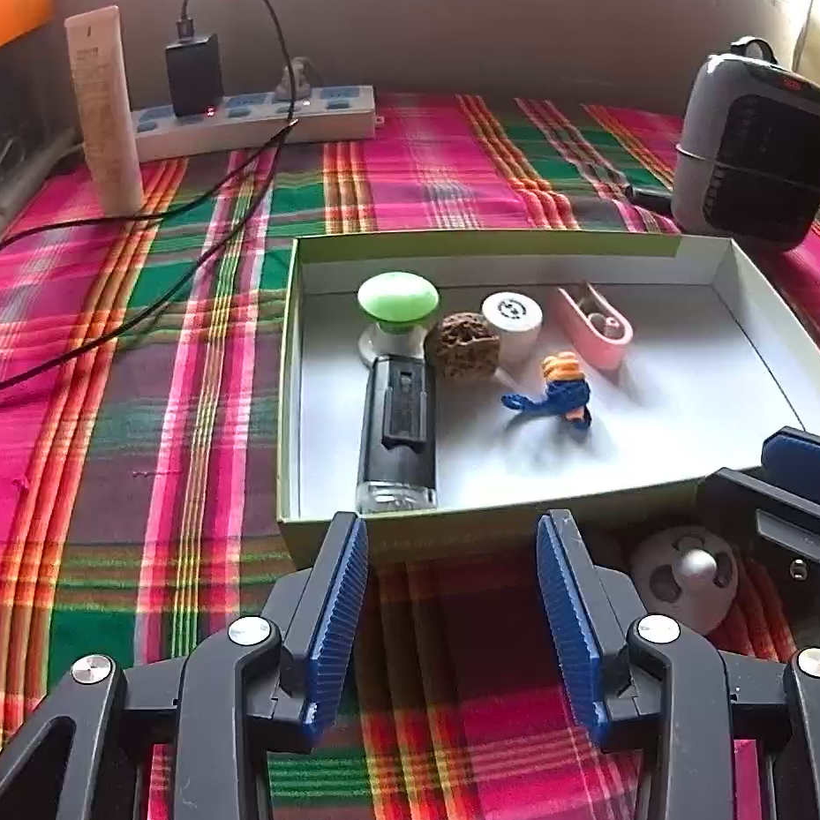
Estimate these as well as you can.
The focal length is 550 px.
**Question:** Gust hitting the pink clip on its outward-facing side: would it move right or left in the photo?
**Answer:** Left

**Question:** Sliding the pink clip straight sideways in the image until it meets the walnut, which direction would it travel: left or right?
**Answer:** Left

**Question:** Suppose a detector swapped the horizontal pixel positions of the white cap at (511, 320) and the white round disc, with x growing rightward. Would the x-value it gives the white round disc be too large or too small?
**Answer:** Too small

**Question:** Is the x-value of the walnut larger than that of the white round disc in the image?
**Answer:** No

